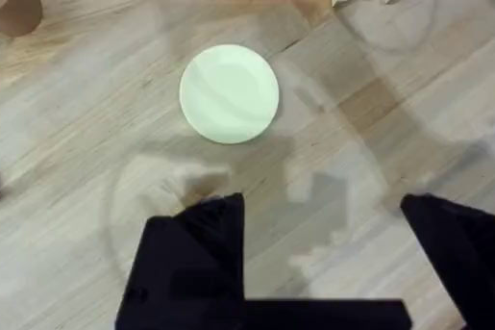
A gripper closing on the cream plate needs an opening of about 11.7 centimetres.
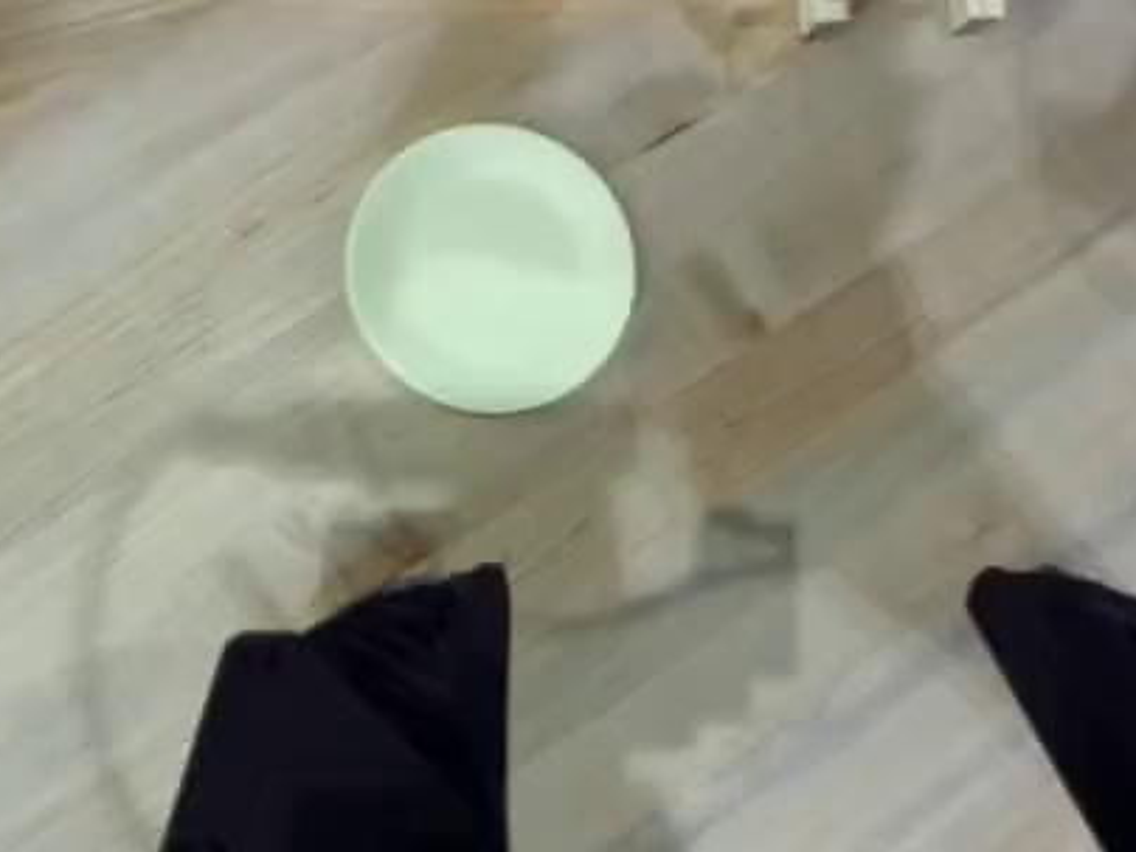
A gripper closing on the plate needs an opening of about 11.6 centimetres.
